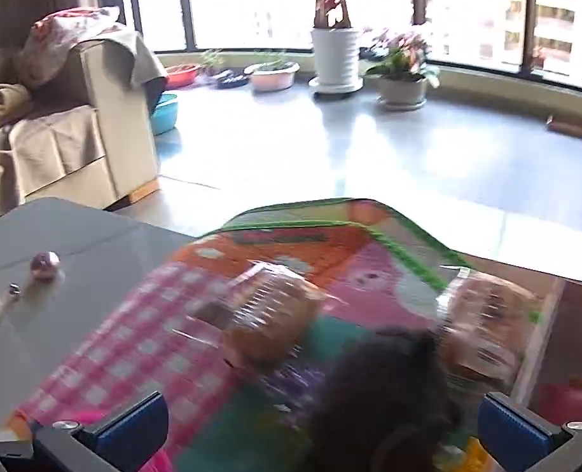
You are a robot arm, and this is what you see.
For the fuzzy black toy at x=382, y=395 versus the colorful play mat at x=137, y=357, closer to the camera is the fuzzy black toy.
The z-distance from the camera to the gray table at x=61, y=248 is 0.74 m.
Seen from the camera, the surface at x=202, y=290 lies at a depth of 0.40 m.
As the crow flies, the gray table at x=61, y=248 to the colorful play mat at x=137, y=357 is 0.49 m.
